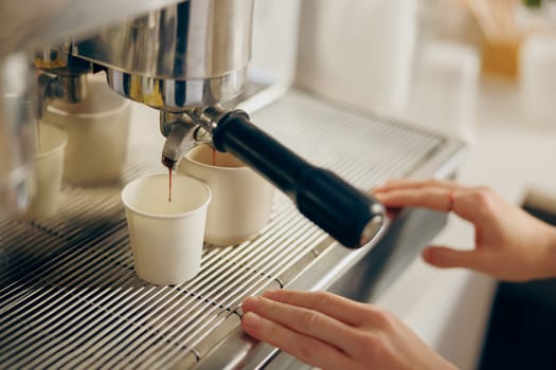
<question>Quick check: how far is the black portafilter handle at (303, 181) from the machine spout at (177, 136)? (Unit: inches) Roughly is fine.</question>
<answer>~5 inches</answer>
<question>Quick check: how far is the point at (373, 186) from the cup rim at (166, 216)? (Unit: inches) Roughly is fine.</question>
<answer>~10 inches</answer>
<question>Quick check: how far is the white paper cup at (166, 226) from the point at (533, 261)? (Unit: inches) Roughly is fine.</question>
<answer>~14 inches</answer>
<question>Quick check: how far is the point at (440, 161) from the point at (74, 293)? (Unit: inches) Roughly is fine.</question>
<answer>~16 inches</answer>
